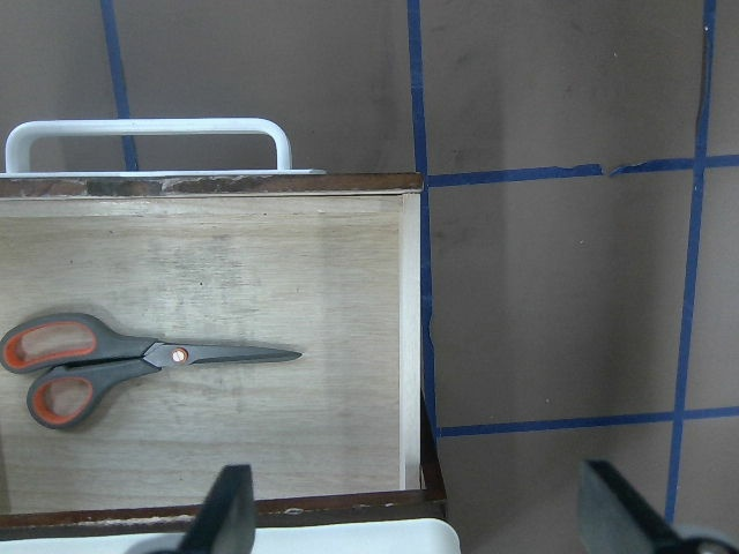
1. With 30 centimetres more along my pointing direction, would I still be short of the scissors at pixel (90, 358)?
no
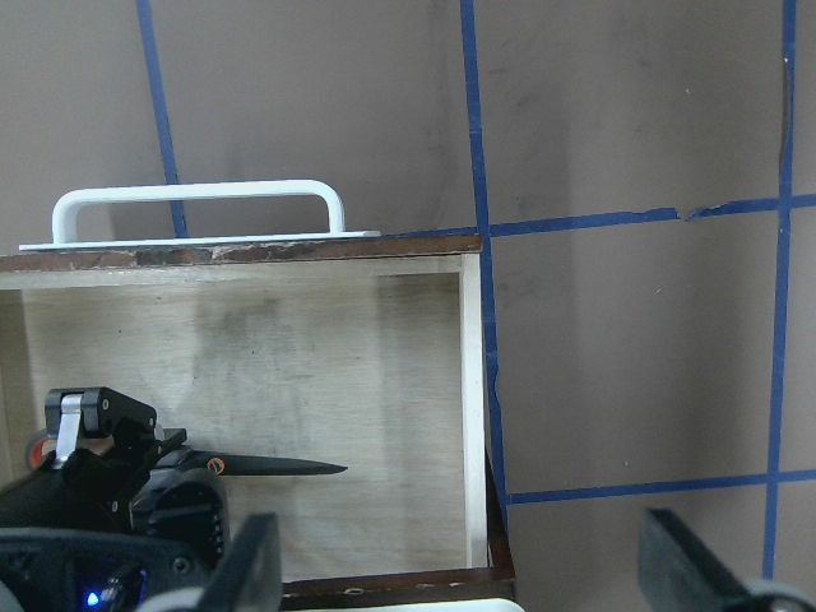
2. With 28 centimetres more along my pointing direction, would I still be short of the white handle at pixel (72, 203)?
no
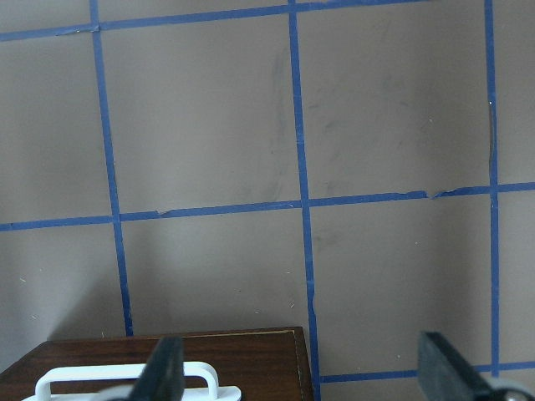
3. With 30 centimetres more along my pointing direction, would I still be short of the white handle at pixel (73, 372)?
no
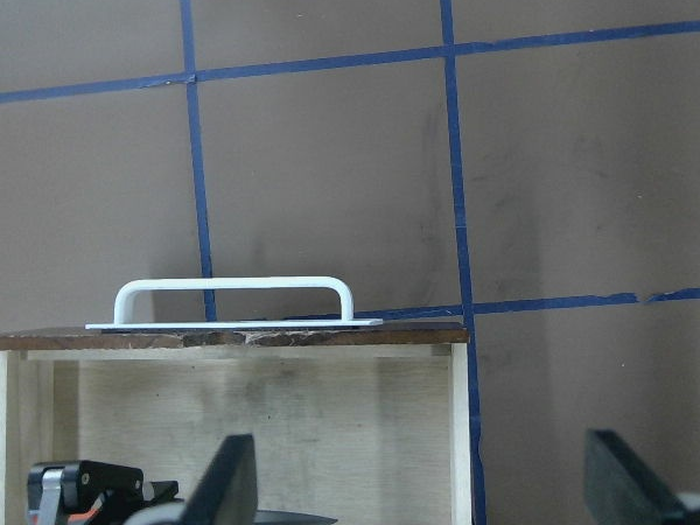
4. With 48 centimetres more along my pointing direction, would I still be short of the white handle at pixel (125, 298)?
no
